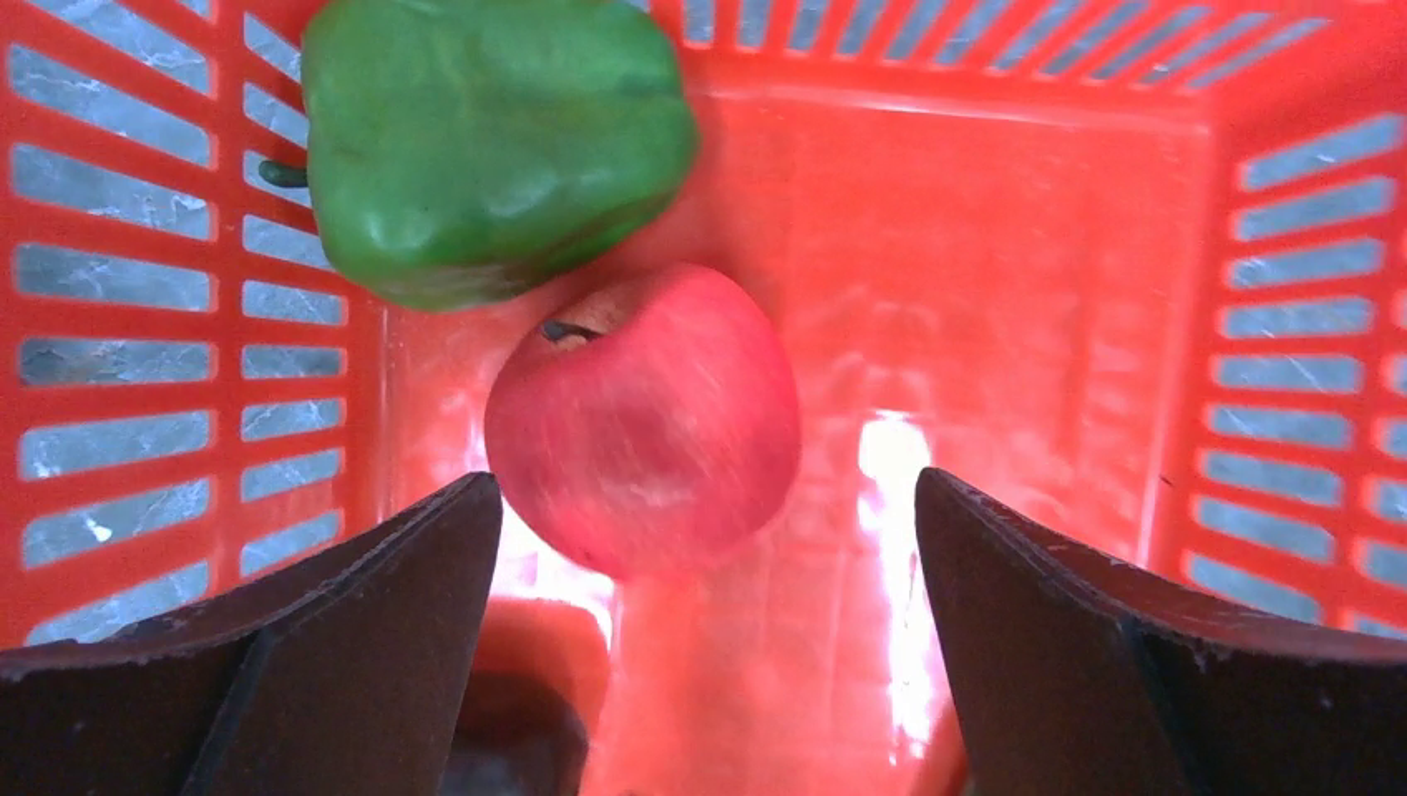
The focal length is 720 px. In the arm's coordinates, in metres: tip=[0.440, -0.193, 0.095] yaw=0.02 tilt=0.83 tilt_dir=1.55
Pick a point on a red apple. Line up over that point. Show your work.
Red apple: at (642, 413)
Where the gripper would land: (705, 488)
Error right in the image ≈ -0.012 m
Error up in the image ≈ 0.016 m
Image right, in the arm's axes = (cos(yaw), sin(yaw)) = (cos(0.02), sin(0.02)) = (1.000, 0.020)
Image up, in the arm's axes = (-sin(yaw), cos(yaw)) = (-0.020, 1.000)
Move = error right × image right + error up × image up = -0.012 × (1.000, 0.020) + 0.016 × (-0.020, 1.000) = (-0.012, 0.016) m
Target = tip + move = (0.440, -0.193) + (-0.012, 0.016) = (0.428, -0.177) m
Length of the move = √((-0.012)² + 0.016²) = 0.02000 m
Already lined up (within 0.02 m)? 0.02000 ≥ 0.02, so no
